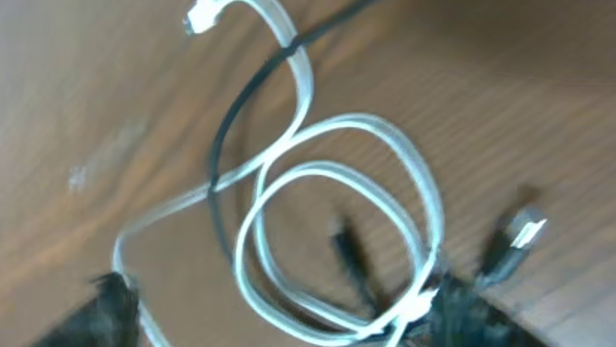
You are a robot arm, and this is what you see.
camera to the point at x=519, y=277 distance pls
20.3cm.
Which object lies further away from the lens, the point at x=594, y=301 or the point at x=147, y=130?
The point at x=147, y=130.
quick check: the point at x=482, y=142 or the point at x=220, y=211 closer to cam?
The point at x=482, y=142.
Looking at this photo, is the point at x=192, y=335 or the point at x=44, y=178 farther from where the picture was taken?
The point at x=44, y=178.
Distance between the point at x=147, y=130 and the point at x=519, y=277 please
21.7cm.
